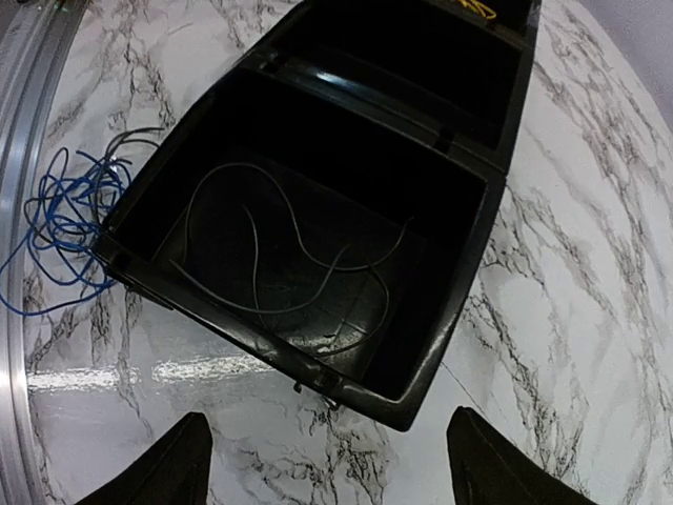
Prompt: What is the depth value of point (280, 201)? I need it in centimetres.
Response: Approximately 22.1 centimetres

Prompt: How far off is point (383, 453) from whoever took this picture? I need it in centimetres.
Response: Approximately 18.2 centimetres

Prompt: I want to know how far point (307, 77) is from the camera. I need it in centimetres.
Response: Approximately 17.0 centimetres

Prompt: Quick one: depth of point (305, 279)? I need it in centimetres.
Response: Approximately 20.7 centimetres

Prompt: Find the distance between point (342, 209) and the camera. I need it in centimetres.
Response: Approximately 22.2 centimetres

